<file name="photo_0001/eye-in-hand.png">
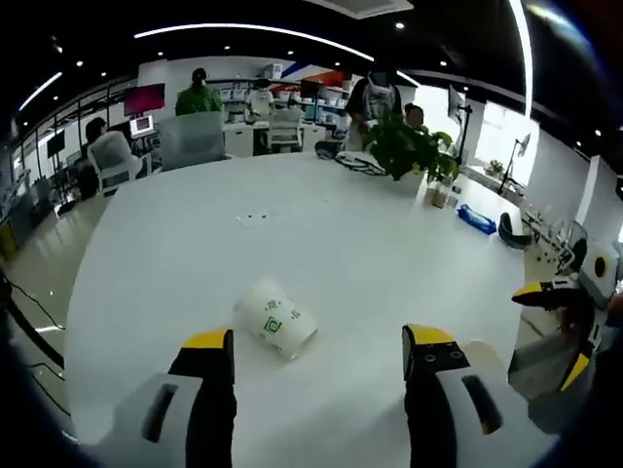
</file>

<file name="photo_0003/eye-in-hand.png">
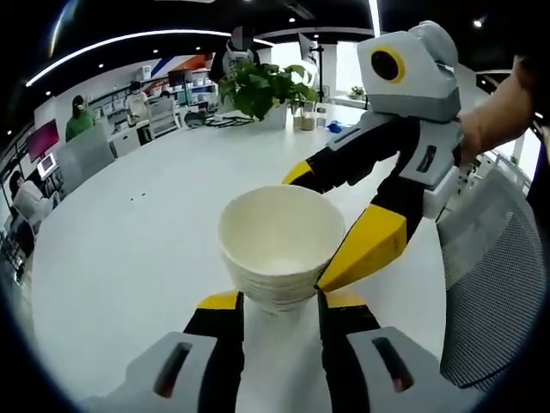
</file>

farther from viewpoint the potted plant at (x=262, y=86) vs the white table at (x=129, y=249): The potted plant
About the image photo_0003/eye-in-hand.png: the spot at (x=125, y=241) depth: 228 mm
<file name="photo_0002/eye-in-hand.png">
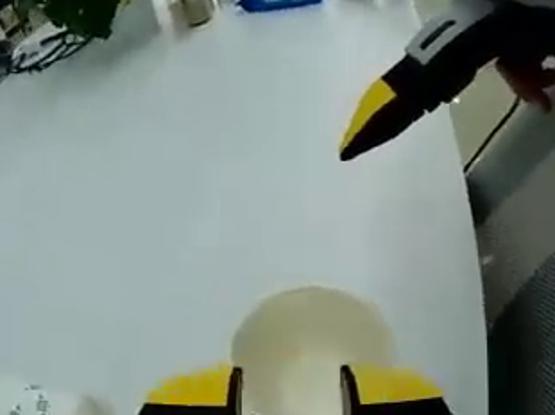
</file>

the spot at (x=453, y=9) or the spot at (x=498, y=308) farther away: The spot at (x=498, y=308)
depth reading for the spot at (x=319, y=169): 379 mm
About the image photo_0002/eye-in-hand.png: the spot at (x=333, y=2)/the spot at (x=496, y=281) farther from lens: The spot at (x=333, y=2)
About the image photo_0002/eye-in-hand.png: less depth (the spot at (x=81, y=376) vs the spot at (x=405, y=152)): The spot at (x=81, y=376)
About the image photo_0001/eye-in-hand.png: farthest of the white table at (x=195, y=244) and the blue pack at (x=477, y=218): The blue pack
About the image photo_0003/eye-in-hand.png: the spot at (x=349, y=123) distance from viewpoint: 832 mm
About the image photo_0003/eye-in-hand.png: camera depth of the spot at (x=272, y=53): 4244 mm
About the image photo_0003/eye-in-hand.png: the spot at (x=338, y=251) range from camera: 77 mm
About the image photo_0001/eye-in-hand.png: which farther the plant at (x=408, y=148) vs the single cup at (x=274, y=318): The plant
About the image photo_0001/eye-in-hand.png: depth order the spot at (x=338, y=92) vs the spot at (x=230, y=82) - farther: The spot at (x=338, y=92)
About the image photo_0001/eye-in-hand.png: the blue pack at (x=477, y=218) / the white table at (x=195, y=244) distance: 872 mm
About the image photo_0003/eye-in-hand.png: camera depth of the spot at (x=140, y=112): 2505 mm
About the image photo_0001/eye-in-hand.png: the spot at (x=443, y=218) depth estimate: 604 mm
